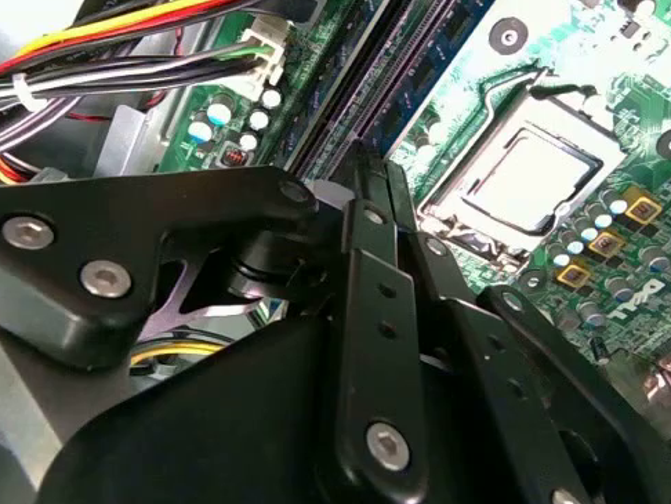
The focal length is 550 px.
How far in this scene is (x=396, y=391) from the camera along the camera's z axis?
73 millimetres

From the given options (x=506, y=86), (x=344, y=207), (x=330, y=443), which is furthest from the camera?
(x=506, y=86)

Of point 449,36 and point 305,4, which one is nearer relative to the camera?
point 305,4

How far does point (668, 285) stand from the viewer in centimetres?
23.3

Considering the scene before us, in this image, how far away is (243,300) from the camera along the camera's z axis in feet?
0.375

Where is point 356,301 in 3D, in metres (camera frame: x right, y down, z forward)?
(0.003, 0.008, 0.087)

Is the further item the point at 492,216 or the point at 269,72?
the point at 492,216

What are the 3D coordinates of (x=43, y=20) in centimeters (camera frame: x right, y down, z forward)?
(-10.1, -8.0, 18.1)

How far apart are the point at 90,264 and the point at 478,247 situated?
0.556 feet

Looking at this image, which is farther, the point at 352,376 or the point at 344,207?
the point at 344,207

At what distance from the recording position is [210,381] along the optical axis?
0.232 ft

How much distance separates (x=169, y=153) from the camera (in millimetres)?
197

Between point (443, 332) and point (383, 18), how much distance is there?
0.106 meters

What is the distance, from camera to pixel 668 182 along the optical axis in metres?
0.201

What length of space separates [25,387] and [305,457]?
0.035 m

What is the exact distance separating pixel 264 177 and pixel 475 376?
57 mm

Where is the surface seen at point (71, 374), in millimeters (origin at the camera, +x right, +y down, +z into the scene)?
(-34, 16, 70)

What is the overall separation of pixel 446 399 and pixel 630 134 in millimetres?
147

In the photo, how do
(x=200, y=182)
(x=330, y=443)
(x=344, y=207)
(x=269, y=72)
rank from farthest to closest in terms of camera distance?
(x=269, y=72) → (x=344, y=207) → (x=200, y=182) → (x=330, y=443)

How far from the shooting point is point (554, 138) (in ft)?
0.608

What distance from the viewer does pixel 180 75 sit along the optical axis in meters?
0.132

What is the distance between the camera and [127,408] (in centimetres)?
6.4

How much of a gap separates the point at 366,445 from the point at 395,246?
5.8 centimetres
